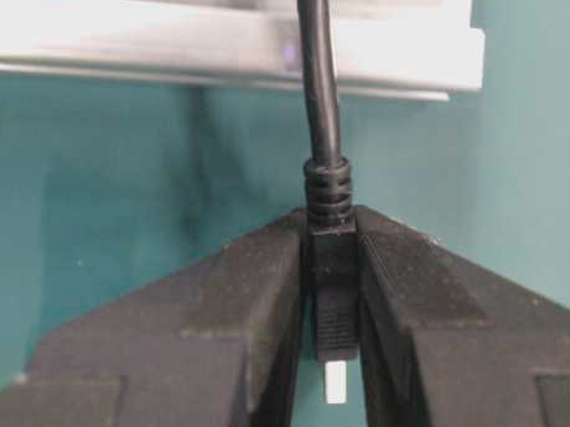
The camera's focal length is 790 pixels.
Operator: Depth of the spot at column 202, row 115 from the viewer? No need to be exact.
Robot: 16 centimeters
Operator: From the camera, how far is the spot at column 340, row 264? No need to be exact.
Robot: 13 centimeters
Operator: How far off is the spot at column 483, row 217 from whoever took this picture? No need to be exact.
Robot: 17 centimeters
